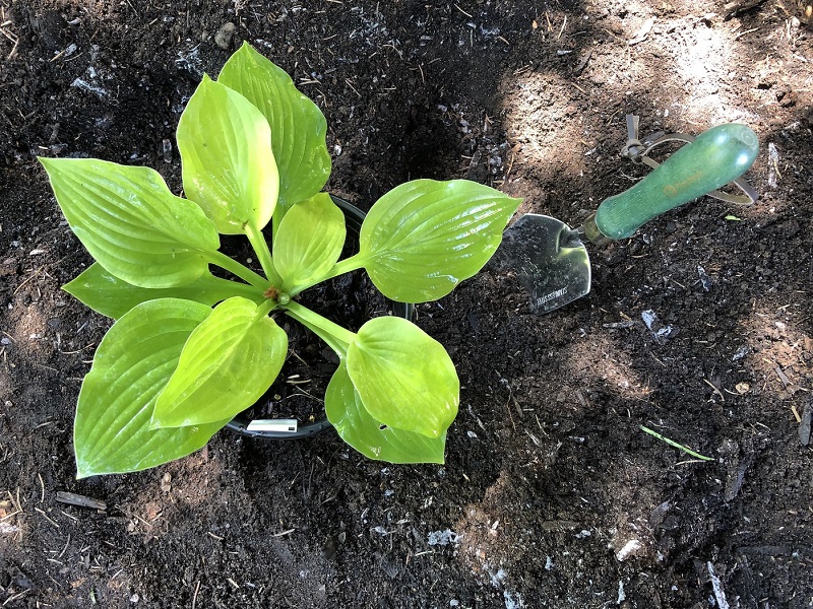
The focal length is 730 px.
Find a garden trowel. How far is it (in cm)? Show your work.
Position in the image: (626, 210)
Edge pixels: (518, 277), (752, 131)
Size in the image = √((752 − 518)² + (277 − 131)²) = 276 px
Real size ≈ 24.3 cm
Depth = focal length × real size / size in the image = 730 × 24.3 / 276 = 64.3 cm
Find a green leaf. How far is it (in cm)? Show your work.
Position in the image: (129, 294)
Edge pixels: (62, 288), (261, 294)
Size in the image = √((261 − 62)² + (294 − 288)²) = 199 px
Real size ≈ 17.2 cm
Depth = focal length × real size / size in the image = 730 × 17.2 / 199 = 63.1 cm
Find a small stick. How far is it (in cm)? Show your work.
Position in the image: (674, 444)
Edge pixels: (638, 426), (713, 460)
Size in the image = √((713 − 638)² + (460 − 426)²) = 82 px
Real size ≈ 8.7 cm
Depth = focal length × real size / size in the image = 730 × 8.7 / 82 = 77.5 cm
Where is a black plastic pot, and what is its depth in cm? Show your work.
Position in the image: (321, 424)
Edge pixels: (272, 438), (364, 213)
Size in the image = √((364 − 272)² + (438 − 213)²) = 243 px
Real size ≈ 23.4 cm
Depth = focal length × real size / size in the image = 730 × 23.4 / 243 = 70.3 cm
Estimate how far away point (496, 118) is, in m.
0.867
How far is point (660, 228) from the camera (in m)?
0.814
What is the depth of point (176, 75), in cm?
82.2
